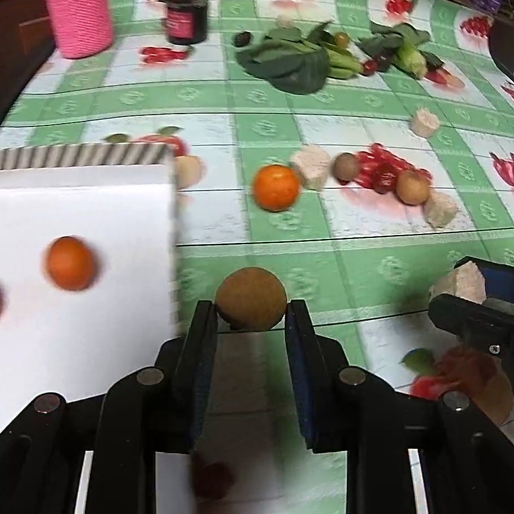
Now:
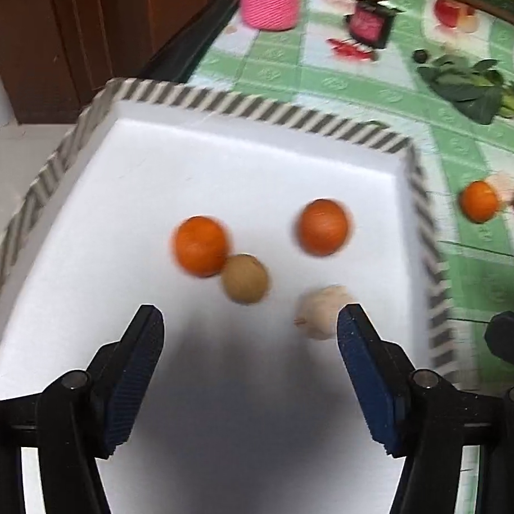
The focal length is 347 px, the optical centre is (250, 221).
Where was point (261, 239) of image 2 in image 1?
[28, 284]
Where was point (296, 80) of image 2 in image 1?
[91, 107]
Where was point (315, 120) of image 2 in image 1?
[72, 153]
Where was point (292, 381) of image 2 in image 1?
hidden
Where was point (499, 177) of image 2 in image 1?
[306, 153]
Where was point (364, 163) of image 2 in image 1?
[131, 181]
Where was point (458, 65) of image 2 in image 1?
[278, 38]
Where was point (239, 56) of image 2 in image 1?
[47, 95]
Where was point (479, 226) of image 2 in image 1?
[280, 215]
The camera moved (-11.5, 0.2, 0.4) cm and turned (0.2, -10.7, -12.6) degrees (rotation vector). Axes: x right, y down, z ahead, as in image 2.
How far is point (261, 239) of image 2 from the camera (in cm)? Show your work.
In image 1: (28, 284)
Lens distortion: too large to triangulate
Depth by eye ≈ 20.2 cm
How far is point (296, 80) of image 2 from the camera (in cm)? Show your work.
In image 1: (91, 107)
Lens distortion: too large to triangulate
Depth by eye ≈ 32.6 cm
